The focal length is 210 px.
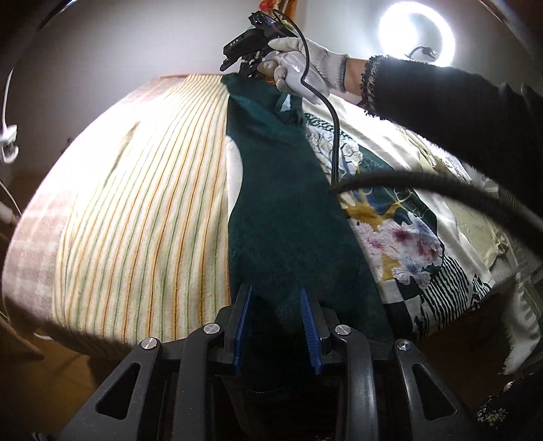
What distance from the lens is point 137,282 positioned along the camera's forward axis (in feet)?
0.36

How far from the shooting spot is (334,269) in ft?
0.47

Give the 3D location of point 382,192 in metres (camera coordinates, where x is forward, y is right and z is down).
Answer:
(0.222, 0.129, -0.048)

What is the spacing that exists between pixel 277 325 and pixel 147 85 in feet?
1.81

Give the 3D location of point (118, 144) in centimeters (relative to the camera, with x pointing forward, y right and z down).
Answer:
(17.9, -18.4, -10.4)

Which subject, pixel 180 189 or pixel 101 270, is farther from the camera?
pixel 180 189

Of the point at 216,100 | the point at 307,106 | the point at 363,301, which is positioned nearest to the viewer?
the point at 363,301

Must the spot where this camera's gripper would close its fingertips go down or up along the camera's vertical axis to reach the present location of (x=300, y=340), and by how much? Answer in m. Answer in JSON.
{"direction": "down", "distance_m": 0.031}

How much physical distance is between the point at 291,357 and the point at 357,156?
10.14 inches

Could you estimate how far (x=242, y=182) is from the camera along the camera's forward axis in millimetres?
176

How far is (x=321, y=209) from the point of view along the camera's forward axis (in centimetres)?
17.7

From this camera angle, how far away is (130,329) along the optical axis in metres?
0.09

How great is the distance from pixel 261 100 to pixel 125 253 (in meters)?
0.32

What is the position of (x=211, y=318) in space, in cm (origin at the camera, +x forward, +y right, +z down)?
(11.3, -3.7, 5.0)

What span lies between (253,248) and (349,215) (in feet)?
0.32

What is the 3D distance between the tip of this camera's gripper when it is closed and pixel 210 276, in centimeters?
4.1

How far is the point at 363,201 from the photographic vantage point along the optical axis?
20.2 centimetres

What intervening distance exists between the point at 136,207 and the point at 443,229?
13.92 inches

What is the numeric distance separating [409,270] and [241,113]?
0.929 feet

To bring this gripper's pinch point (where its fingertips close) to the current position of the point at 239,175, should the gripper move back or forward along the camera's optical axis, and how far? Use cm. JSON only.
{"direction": "forward", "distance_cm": 4.9}

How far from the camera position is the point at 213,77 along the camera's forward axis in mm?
388

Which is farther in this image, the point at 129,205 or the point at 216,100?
the point at 216,100

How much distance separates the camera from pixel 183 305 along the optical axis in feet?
0.37

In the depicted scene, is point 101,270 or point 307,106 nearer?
point 101,270

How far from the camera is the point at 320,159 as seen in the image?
0.755 ft

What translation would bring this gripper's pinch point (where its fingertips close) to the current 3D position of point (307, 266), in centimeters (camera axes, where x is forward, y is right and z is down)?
(1.2, 2.3, -1.2)

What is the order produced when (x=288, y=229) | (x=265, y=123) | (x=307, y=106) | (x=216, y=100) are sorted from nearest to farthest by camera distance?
(x=288, y=229) < (x=265, y=123) < (x=216, y=100) < (x=307, y=106)
